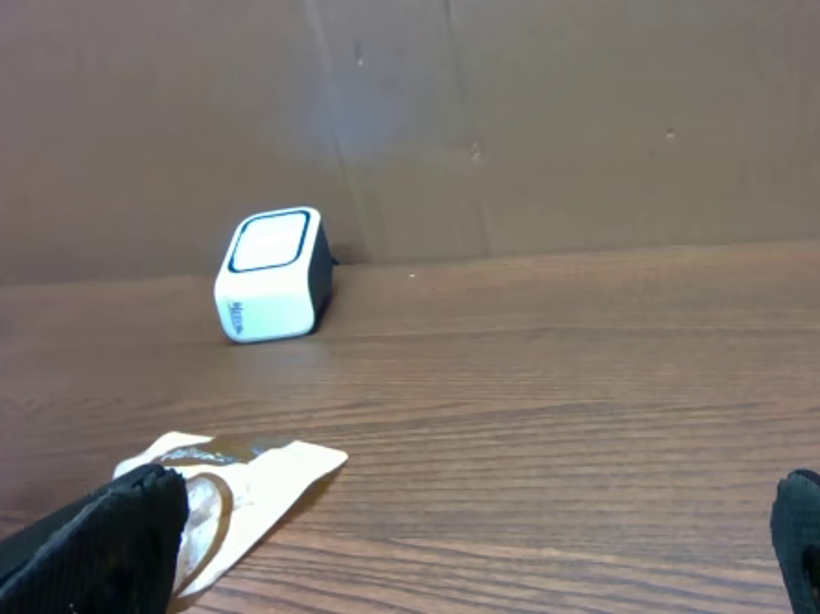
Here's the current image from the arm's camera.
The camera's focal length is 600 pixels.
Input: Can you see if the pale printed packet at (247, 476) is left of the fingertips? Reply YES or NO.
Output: YES
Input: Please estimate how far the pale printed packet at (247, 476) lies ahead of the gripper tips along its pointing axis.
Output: 22.8 cm
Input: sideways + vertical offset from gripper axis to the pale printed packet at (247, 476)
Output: left by 16.0 cm, then down by 20.8 cm
